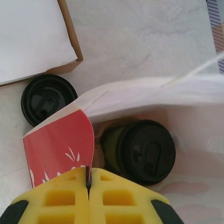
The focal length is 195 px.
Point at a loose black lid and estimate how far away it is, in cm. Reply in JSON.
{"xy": [47, 99], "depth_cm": 31.5}
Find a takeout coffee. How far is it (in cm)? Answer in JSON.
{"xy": [147, 152], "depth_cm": 24.6}
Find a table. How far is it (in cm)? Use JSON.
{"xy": [140, 35], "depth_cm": 43.9}
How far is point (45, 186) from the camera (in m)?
0.072
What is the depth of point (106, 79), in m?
0.389
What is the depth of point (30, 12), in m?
0.302
